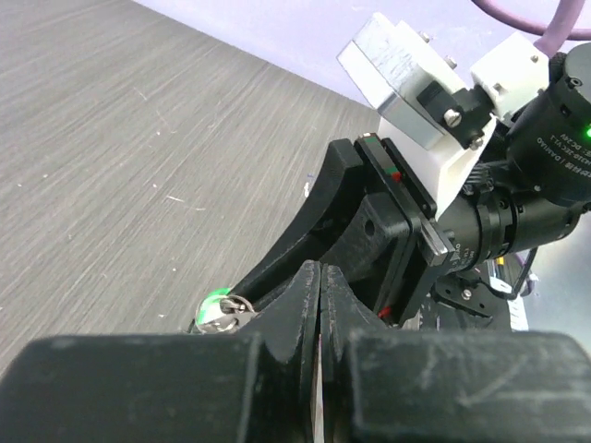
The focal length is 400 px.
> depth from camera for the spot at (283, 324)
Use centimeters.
8.7 centimeters.
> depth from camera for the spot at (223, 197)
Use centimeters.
42.2 centimeters.
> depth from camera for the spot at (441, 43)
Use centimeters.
61.4 centimeters.
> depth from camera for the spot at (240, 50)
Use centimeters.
68.3 centimeters.
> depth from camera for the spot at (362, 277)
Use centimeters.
17.9 centimeters.
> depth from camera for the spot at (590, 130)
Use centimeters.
14.9 centimeters.
